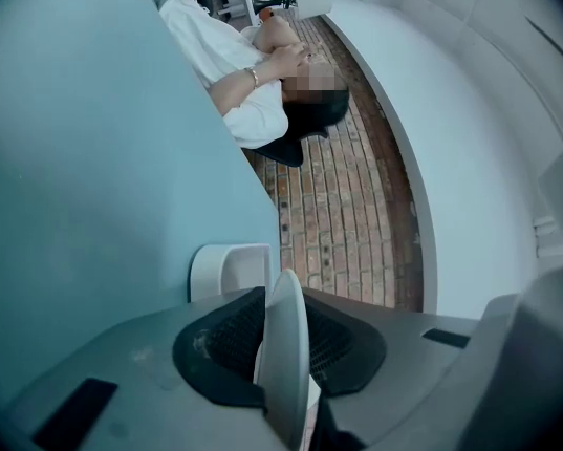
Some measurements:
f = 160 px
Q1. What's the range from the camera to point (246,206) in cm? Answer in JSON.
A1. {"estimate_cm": 28.2}

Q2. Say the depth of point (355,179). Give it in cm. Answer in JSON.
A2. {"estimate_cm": 73.8}

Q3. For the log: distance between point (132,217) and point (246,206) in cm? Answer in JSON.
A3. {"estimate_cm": 21.7}

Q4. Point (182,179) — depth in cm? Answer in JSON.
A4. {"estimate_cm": 11.3}

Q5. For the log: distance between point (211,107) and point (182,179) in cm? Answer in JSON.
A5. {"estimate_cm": 10.9}

